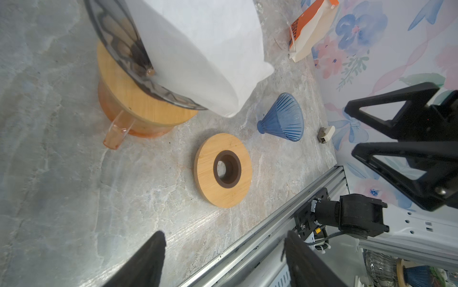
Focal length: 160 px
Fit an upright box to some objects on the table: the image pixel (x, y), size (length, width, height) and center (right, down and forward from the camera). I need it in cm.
- round wooden ring: [227, 191]; [11.3, 11.2, 2.7]; [-1.2, 4.5, 28.4] cm

